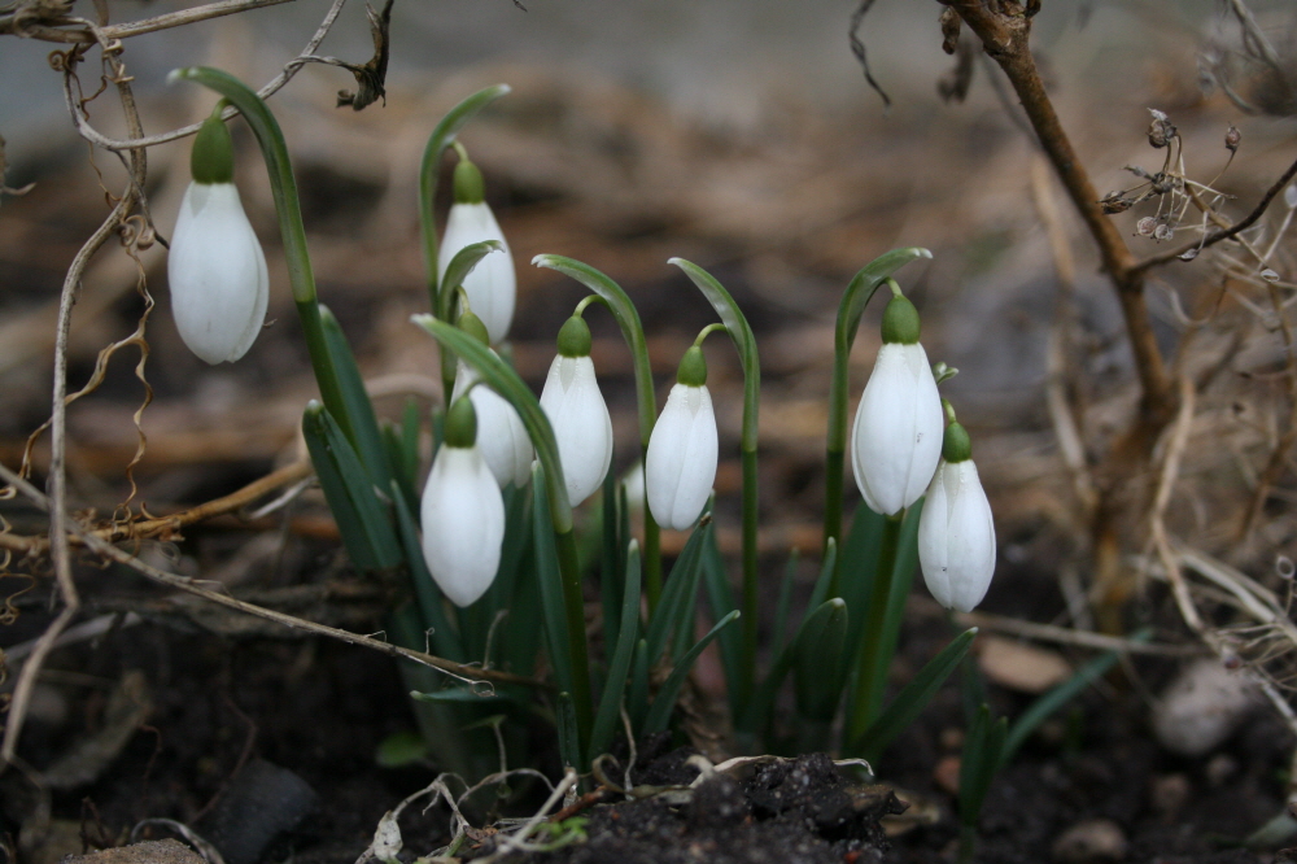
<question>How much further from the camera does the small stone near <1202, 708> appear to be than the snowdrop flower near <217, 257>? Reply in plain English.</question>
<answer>I'd say 2.5 inches.</answer>
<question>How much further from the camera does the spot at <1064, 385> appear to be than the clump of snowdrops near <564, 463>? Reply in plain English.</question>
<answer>I'd say 4.0 inches.</answer>
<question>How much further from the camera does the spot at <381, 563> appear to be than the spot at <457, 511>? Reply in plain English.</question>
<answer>I'd say 1.4 inches.</answer>
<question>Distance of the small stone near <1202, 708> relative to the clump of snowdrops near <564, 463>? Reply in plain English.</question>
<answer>They're about 5.1 inches apart.</answer>
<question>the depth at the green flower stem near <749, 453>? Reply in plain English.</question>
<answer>6.8 inches from the camera.</answer>
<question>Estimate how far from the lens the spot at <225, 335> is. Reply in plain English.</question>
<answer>Approximately 6.5 inches.</answer>
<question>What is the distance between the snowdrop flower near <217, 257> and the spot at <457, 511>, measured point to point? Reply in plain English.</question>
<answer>Approximately 1.7 inches.</answer>
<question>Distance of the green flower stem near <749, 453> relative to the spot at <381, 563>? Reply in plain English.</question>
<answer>~2.2 inches</answer>
